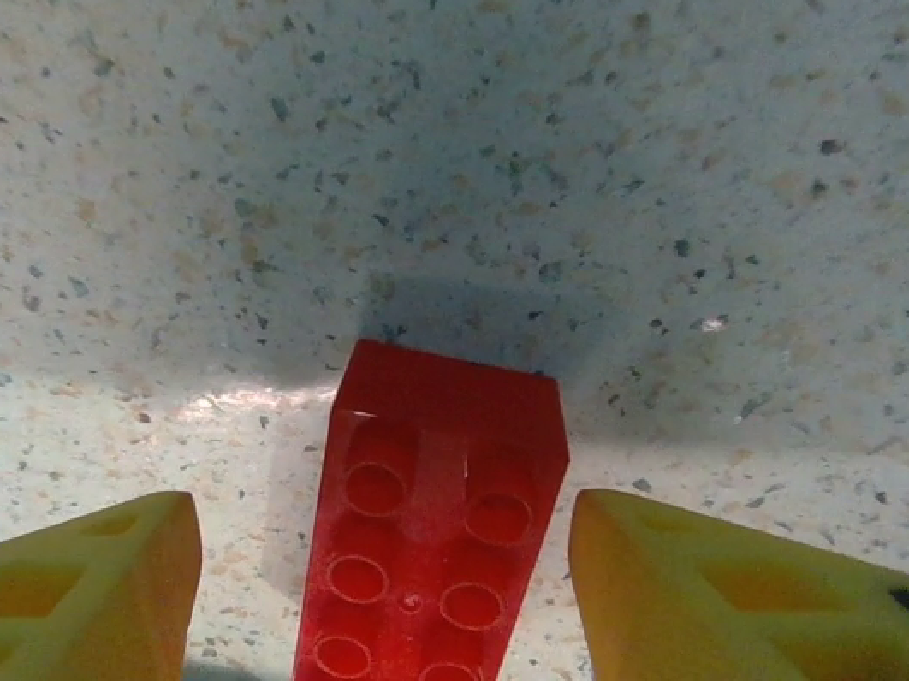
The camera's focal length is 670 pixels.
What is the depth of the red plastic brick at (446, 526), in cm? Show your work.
Actual size ≈ 3.1 cm
Edges: (317, 508), (542, 541)
Size in the image = √((542 - 317)² + (541 - 508)²) = 227 px
Distance from the camera = focal length × actual size / size in the image = 670 × 3.1 / 227 = 9.1 cm
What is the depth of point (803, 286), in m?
0.091
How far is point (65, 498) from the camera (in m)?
0.128
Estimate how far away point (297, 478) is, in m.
0.117
